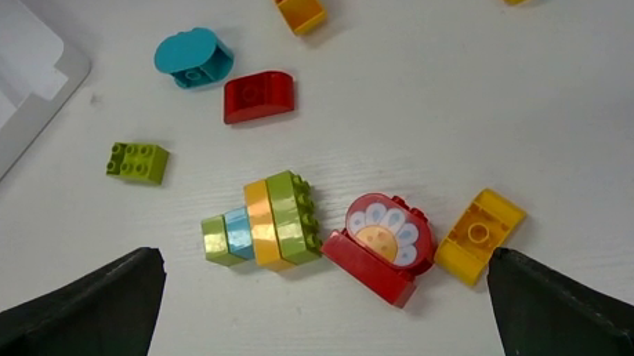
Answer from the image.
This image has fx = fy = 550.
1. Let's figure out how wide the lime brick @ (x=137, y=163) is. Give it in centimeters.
My estimate is 3.3 cm.
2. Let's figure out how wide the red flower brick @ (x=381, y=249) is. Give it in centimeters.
My estimate is 6.2 cm.
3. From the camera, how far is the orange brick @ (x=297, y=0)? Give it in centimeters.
Its depth is about 43.5 cm.
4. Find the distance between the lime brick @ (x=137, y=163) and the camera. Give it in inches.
18.3 in, roughly.
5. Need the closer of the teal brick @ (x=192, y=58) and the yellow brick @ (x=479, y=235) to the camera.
The yellow brick is in front.
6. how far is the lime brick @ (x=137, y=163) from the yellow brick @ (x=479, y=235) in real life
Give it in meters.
Around 0.287 m.
